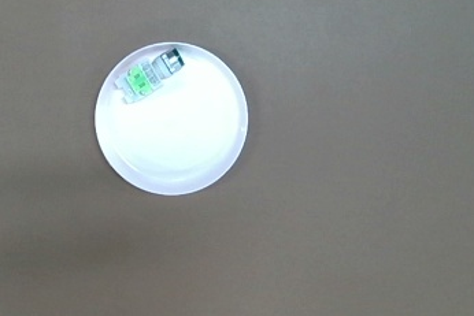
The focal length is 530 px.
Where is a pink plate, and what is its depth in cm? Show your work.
Position in the image: (192, 145)
Endpoints: (95, 119), (247, 119)
Span in pixels = 247 - 95 = 152 px
Physical span ~ 18.5 cm
Depth = focal length * physical span / span in pixels = 530 * 18.5 / 152 = 64.5 cm
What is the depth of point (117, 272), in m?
0.692
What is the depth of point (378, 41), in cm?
63.8
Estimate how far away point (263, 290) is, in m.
0.690
